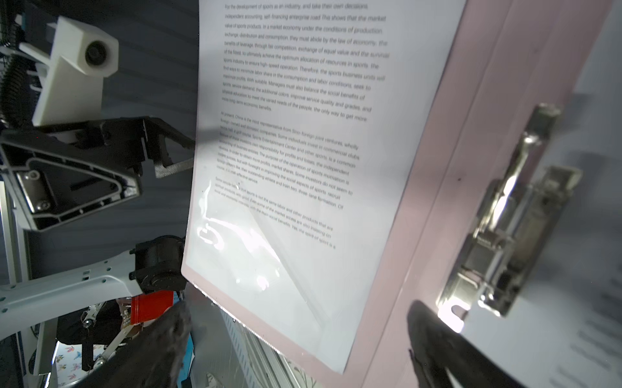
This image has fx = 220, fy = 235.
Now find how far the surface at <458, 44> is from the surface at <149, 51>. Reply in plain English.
Somewhere around 0.667 m.
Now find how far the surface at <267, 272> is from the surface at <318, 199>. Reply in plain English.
Somewhere around 0.092 m.
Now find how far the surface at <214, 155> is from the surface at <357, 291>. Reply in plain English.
Somewhere around 0.185 m.
